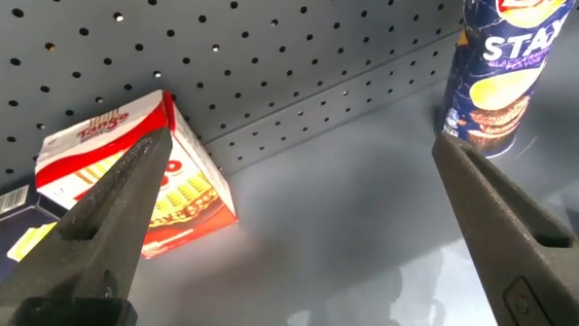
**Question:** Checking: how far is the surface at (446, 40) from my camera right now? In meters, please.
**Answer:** about 0.369 meters

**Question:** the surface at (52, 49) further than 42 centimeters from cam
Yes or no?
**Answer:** no

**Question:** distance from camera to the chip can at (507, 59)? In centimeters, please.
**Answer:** about 24.9 centimeters

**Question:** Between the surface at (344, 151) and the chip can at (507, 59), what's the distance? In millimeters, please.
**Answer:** about 172 millimeters

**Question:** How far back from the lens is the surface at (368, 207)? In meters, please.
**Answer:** about 0.328 meters

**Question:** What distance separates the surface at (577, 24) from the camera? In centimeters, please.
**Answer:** about 40.7 centimeters

